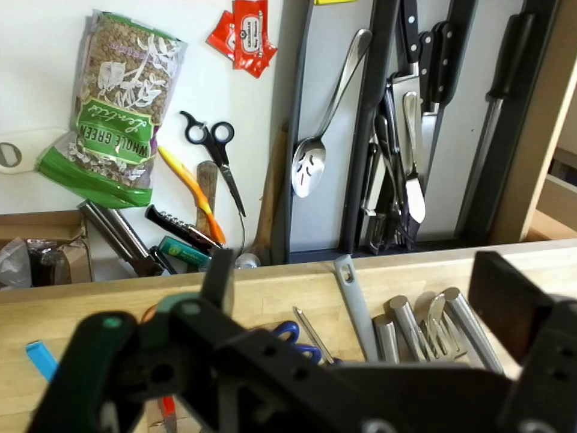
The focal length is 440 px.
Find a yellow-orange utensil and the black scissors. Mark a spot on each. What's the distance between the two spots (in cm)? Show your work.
Yellow-orange utensil: at (177, 166), depth: about 56.5 cm
Black scissors: at (214, 142), depth: about 56.9 cm
Gap across the image: about 5.7 cm
Depth gap = 56.9 - 56.5 = 0.4 cm
Straight-line distance = sqrt(gap across the image^2 + depth gap^2) = sqrt(5.7^2 + 0.4^2) = 5.7 cm
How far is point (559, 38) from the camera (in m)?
0.541
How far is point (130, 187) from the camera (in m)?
0.532
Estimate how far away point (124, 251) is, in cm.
59.7
